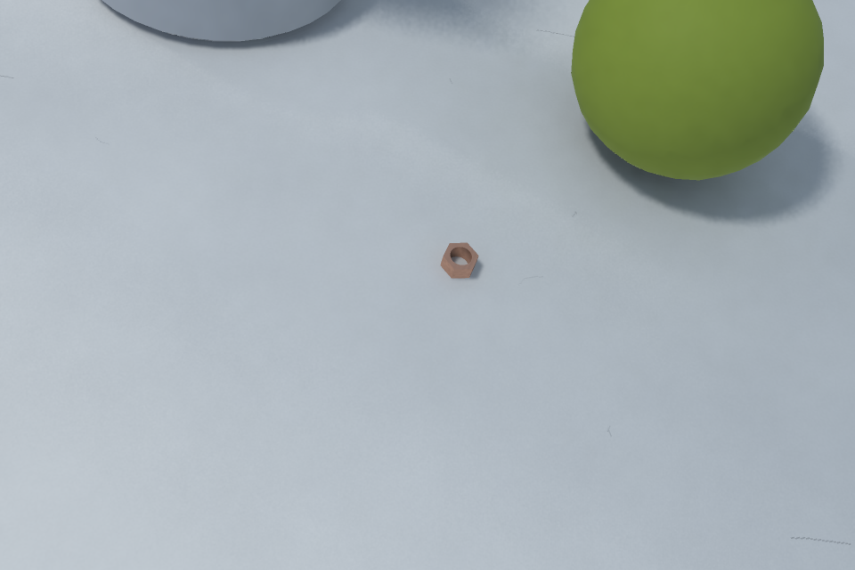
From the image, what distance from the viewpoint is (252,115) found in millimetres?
287

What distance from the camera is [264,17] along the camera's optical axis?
295 mm

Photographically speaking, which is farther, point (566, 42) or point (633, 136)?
point (566, 42)

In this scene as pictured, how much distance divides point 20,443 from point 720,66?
0.210 metres

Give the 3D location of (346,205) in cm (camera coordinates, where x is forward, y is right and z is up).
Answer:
(27.3, -2.5, 2.5)

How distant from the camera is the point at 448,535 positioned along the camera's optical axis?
22.0cm

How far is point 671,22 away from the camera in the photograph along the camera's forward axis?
249 millimetres

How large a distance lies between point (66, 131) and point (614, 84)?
0.168 metres

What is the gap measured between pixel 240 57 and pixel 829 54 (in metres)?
0.235

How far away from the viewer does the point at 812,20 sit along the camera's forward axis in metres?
0.258

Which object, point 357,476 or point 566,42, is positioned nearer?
point 357,476

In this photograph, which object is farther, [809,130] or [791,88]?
[809,130]

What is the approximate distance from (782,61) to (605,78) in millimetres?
50

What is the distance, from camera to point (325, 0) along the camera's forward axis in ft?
1.013

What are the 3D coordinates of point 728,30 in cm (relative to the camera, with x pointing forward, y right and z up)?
(24.6, 8.4, 7.1)

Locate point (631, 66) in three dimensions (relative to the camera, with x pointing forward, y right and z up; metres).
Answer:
(0.257, 0.060, 0.064)

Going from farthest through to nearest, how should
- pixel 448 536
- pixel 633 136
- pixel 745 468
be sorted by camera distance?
pixel 633 136 → pixel 745 468 → pixel 448 536

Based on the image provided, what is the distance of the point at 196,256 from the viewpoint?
0.831 ft

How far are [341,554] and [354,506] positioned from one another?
0.012m

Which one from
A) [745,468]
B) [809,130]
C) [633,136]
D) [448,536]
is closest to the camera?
[448,536]

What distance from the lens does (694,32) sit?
0.811ft

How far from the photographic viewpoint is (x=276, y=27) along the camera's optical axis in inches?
11.85

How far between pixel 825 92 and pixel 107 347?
0.280 meters
